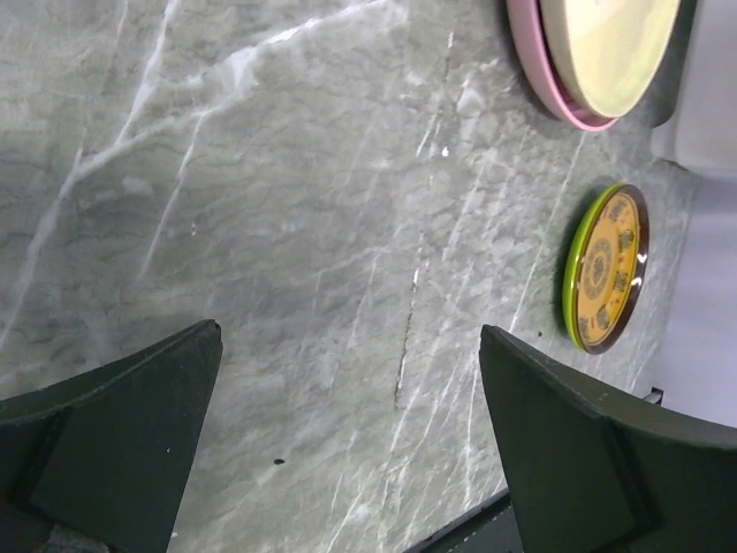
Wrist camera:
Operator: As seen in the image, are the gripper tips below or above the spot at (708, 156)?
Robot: below
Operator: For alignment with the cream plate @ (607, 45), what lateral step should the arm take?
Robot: 0.148 m right
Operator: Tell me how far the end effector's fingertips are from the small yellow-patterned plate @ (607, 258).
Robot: 0.352 m
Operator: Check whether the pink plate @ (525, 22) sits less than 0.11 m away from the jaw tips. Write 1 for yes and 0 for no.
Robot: 0
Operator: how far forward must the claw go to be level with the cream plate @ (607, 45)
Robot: 0.199 m
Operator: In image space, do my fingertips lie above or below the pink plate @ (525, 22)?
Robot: below
